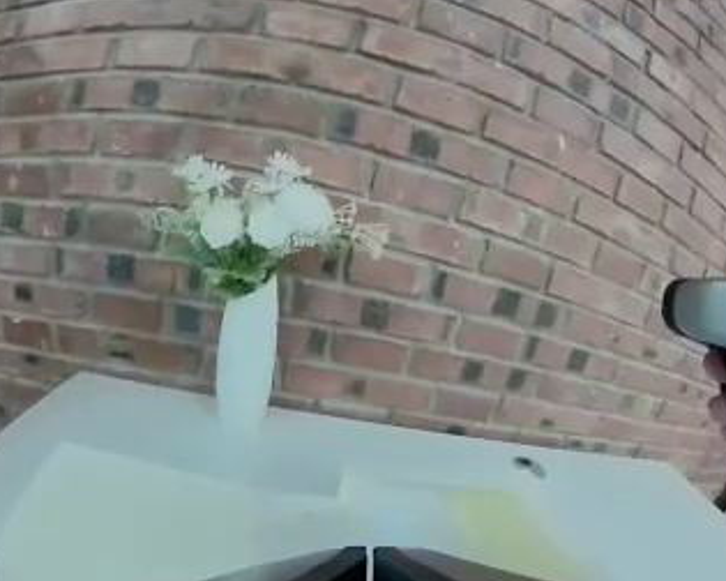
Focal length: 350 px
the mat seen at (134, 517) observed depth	22.1 centimetres
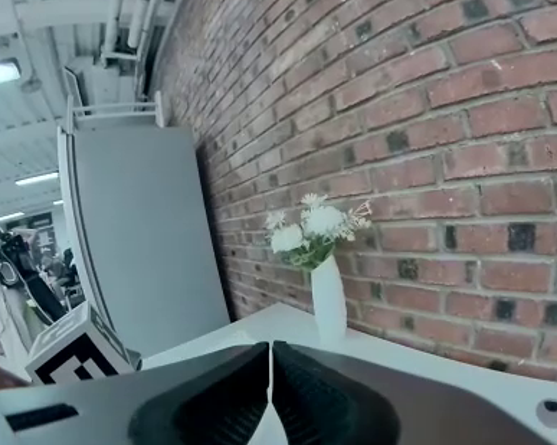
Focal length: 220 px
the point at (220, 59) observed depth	73.1 centimetres
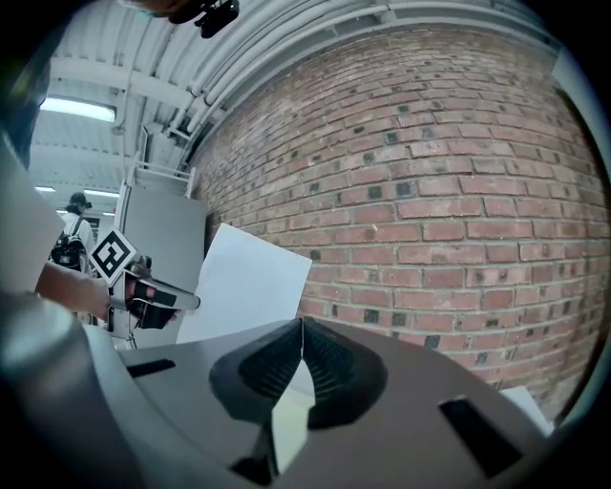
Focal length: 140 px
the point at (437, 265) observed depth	28.3 centimetres
